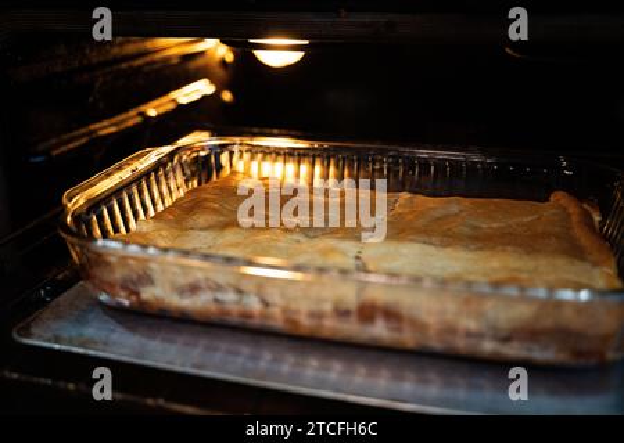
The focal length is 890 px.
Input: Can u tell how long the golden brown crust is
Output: About 0.331 m
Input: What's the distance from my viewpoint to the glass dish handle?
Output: About 0.666 m
